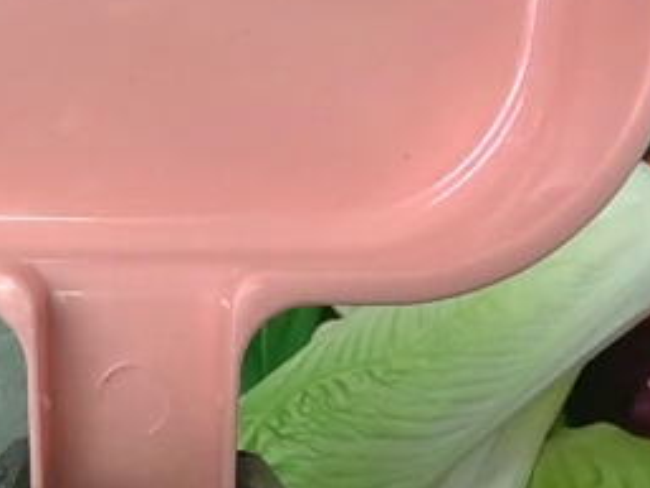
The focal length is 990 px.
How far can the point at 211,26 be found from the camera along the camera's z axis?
0.148 metres

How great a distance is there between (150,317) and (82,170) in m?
0.031

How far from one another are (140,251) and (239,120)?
0.082ft

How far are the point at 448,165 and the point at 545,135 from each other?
0.56 inches

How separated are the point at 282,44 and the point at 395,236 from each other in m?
0.033

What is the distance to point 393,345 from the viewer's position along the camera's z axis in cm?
41.4

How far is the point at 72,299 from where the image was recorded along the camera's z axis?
0.125 meters

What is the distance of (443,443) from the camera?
40.8 centimetres

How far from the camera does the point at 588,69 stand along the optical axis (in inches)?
5.80

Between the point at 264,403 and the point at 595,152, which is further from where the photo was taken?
the point at 264,403

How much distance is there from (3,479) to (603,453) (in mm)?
383

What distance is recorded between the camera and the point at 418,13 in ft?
0.500

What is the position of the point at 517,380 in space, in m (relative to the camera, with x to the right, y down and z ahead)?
(0.078, 0.057, 0.418)

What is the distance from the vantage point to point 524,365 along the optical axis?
0.419 meters

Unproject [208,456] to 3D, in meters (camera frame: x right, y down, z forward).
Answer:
(-0.015, 0.027, 0.125)

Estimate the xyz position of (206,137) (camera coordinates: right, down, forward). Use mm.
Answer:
(-18, -16, 148)

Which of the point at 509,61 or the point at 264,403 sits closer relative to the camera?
the point at 509,61

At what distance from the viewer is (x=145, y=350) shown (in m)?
0.126

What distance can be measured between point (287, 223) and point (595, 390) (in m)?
0.396

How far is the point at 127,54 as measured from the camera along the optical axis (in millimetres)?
146
